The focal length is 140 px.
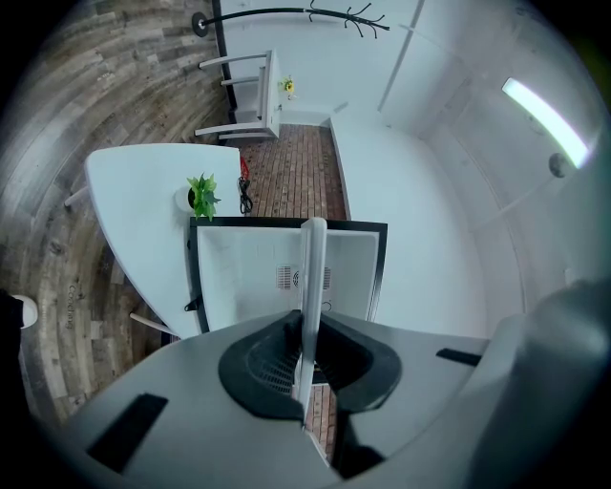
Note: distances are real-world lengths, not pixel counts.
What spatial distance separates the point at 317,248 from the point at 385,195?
1.375 meters

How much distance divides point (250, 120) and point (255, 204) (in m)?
1.562

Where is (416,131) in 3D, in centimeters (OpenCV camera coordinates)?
(183.1, -183.2, 165.8)

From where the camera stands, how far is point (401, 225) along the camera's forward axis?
3.533 ft

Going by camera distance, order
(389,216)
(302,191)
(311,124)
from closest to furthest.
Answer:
(389,216)
(302,191)
(311,124)

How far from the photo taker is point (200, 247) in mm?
283

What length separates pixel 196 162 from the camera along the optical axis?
0.967 ft

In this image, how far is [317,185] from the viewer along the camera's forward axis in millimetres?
1297

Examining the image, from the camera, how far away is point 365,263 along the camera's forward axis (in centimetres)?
35.0

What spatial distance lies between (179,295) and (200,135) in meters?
1.672

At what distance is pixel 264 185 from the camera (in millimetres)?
1247

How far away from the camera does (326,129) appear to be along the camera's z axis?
1.702 m

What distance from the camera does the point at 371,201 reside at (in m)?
1.132

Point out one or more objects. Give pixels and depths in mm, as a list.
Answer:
- fridge [239,278]: 484 mm
- shelf [310,278]: 83 mm

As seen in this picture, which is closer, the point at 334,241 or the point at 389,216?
the point at 334,241

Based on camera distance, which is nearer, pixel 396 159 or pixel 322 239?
pixel 322 239

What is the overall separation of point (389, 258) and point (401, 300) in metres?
0.316

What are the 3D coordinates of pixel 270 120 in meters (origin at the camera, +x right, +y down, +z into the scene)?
(-0.310, -1.089, 1.044)
